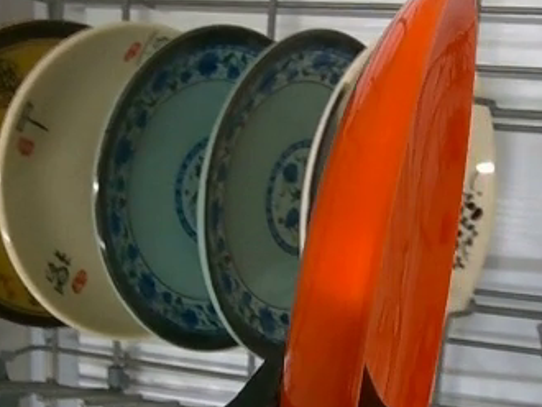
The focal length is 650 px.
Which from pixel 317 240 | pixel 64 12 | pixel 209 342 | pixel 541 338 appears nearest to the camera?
pixel 317 240

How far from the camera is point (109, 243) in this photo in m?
0.27

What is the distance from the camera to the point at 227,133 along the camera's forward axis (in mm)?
255

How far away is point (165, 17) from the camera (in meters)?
0.40

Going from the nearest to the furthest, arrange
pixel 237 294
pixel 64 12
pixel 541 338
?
1. pixel 237 294
2. pixel 541 338
3. pixel 64 12

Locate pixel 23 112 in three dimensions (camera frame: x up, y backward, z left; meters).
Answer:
(0.036, -0.276, 0.098)

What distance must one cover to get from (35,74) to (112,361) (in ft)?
0.69

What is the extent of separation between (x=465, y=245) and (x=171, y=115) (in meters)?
0.17

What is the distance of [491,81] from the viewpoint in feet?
1.16

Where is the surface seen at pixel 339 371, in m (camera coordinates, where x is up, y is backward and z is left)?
(-0.022, -0.083, -0.009)

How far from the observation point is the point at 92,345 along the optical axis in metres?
0.42

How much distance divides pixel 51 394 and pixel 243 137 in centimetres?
24.4

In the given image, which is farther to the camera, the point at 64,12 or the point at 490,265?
the point at 64,12

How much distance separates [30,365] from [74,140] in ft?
0.65

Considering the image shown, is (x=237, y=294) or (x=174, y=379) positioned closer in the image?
(x=237, y=294)

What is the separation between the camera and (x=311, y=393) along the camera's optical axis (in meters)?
0.08

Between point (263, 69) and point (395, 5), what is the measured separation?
0.14 meters

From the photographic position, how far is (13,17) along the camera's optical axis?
1.307ft

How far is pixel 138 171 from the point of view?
0.931ft

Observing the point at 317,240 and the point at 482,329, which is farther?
the point at 482,329

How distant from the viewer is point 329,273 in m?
0.08

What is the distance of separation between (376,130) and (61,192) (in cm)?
23.9

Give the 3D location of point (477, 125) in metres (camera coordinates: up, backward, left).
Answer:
(0.041, -0.339, -0.109)
